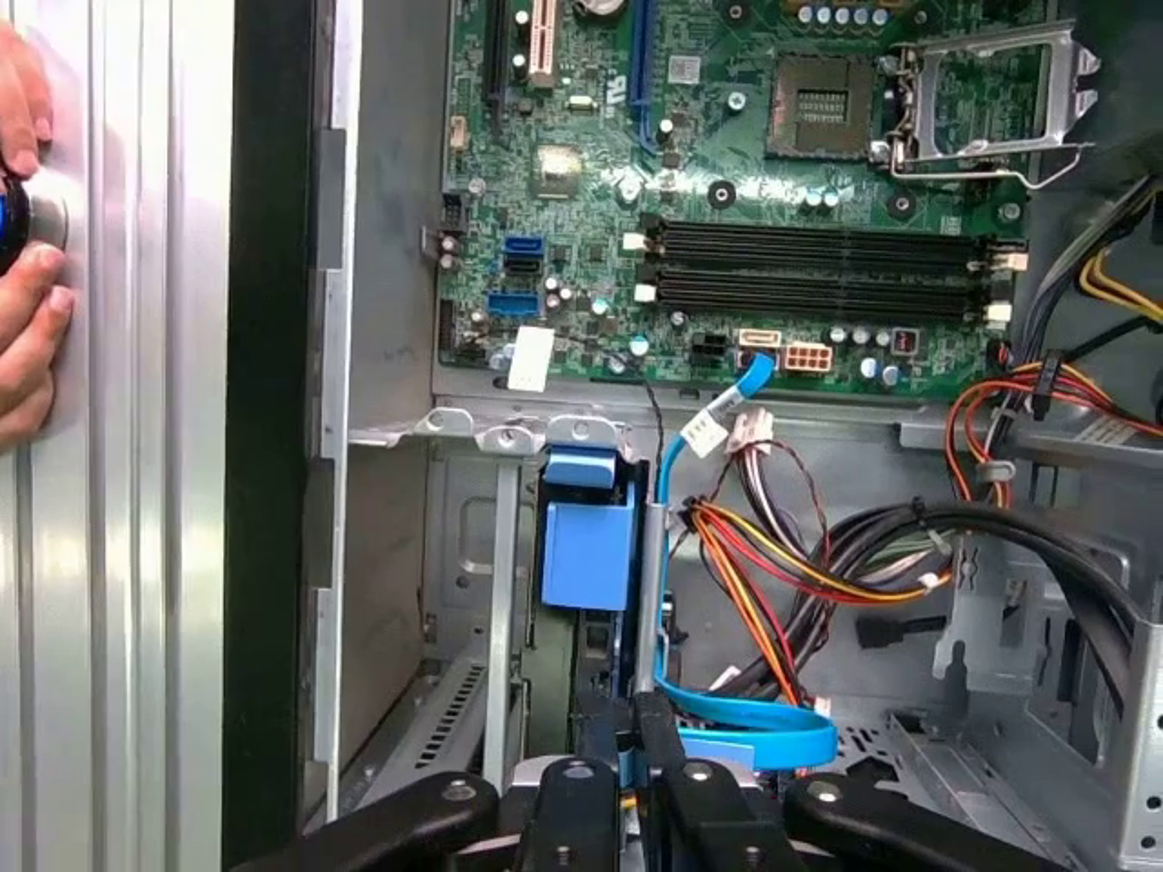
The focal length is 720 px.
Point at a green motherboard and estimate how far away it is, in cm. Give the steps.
Pixel: (667, 195)
Edges: (446, 173), (1023, 202)
Span in pixels = sqrt((1023 - 446)^2 + (202 - 173)^2) = 578 px
True span ≈ 24.3 cm
Depth = focal length * true span / span in pixels = 720 * 24.3 / 578 = 30.3 cm
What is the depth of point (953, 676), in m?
0.276
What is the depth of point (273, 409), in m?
0.165
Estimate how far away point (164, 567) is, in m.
0.356
